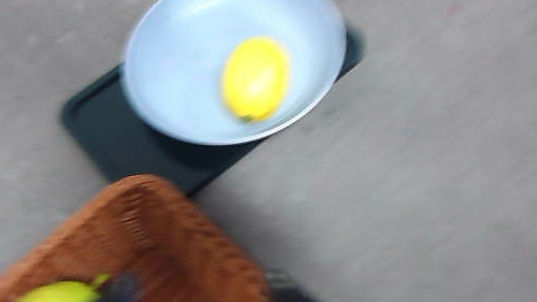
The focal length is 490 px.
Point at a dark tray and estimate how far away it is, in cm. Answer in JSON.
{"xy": [118, 140], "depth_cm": 46.9}
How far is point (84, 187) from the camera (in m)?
0.454
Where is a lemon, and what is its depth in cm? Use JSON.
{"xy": [256, 72], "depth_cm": 41.1}
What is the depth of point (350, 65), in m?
0.458
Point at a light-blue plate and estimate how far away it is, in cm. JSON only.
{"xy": [183, 42], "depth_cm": 50.7}
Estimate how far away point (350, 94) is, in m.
0.450
